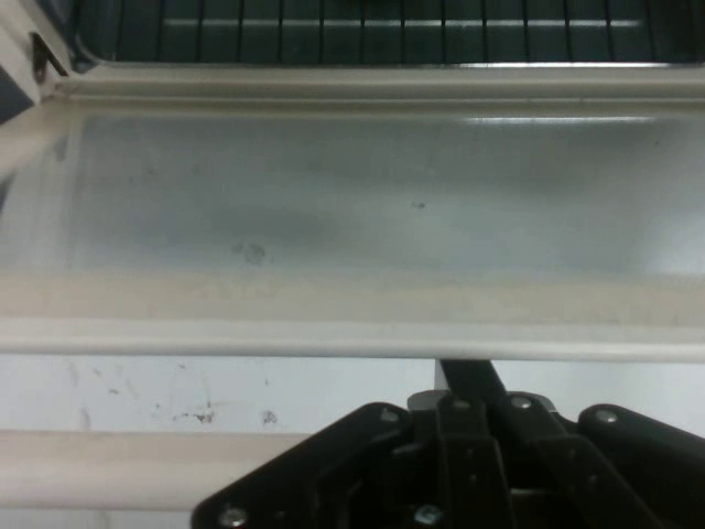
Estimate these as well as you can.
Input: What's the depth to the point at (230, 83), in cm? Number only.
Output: 40.6
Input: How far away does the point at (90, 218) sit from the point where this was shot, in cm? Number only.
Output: 40.3
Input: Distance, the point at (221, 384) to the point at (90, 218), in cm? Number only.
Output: 13.0
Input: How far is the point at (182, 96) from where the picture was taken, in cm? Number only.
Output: 41.9
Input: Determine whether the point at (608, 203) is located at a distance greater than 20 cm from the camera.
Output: yes
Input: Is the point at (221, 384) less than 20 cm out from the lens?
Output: no
